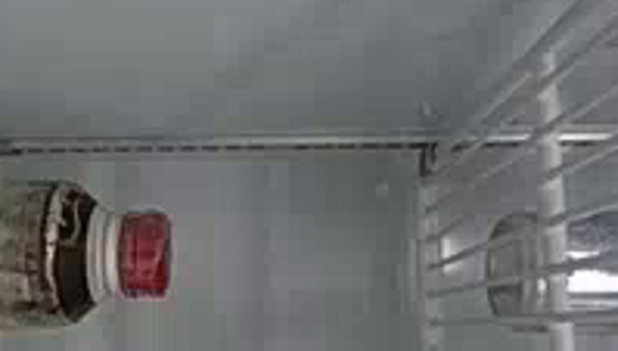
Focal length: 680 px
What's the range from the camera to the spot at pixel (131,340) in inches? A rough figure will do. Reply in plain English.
Approximately 17 inches.

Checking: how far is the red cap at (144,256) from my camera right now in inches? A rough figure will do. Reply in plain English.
Close to 11 inches.

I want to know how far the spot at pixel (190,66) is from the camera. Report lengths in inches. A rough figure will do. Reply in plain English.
It's roughly 12 inches from the lens.

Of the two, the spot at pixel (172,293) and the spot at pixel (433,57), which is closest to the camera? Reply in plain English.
The spot at pixel (433,57), I think.

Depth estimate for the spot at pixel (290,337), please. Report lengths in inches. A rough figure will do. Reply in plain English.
The spot at pixel (290,337) sits about 17 inches away.

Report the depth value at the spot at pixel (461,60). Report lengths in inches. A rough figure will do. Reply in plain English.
Depth: 13 inches.

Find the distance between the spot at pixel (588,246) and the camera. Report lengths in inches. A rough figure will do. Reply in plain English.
I'd say 11 inches.

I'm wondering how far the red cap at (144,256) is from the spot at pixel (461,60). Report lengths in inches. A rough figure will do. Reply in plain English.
The distance is about 6 inches.

